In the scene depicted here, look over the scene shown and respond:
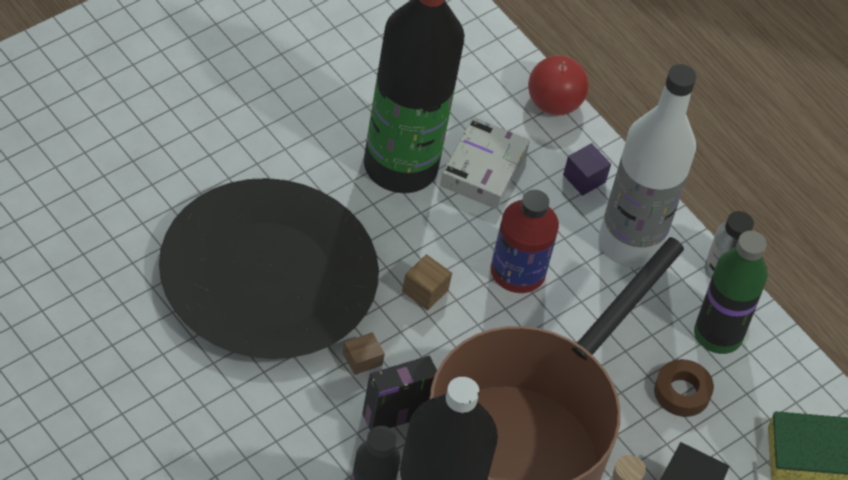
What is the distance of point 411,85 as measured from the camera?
2.873 m

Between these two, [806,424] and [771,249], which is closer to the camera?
[806,424]

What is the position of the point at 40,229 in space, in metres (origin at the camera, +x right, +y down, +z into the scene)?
(-0.427, -0.012, 2.942)

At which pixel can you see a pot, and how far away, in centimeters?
[550, 388], 287.3 centimeters

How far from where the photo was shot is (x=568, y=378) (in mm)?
2842

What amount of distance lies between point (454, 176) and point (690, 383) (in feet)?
1.185

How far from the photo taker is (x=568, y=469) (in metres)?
2.836

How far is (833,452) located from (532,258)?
0.389m

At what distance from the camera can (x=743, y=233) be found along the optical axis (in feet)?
9.290

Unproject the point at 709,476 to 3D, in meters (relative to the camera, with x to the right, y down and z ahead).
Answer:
(0.301, 0.250, 2.787)

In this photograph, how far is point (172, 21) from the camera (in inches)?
123.59

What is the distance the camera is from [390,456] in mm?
2700

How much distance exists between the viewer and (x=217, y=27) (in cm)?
314.2

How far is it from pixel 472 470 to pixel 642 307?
48.8cm

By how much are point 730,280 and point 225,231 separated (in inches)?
22.34

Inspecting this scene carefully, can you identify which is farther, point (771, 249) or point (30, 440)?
point (771, 249)

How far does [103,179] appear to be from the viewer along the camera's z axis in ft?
9.818

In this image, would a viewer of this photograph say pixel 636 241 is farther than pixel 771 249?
No
